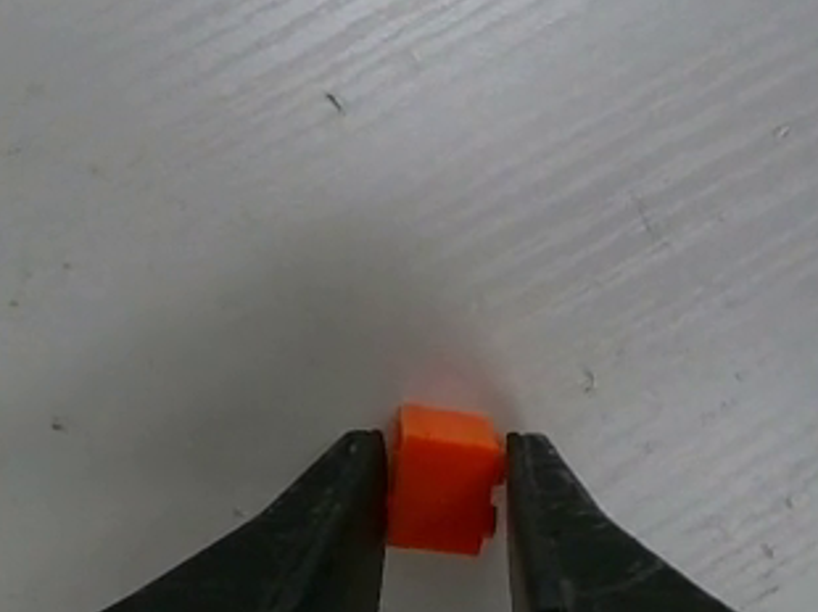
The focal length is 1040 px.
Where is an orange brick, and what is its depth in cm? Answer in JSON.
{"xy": [449, 460], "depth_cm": 14.1}
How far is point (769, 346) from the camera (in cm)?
15.5
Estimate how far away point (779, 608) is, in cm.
16.2
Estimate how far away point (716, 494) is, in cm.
15.8
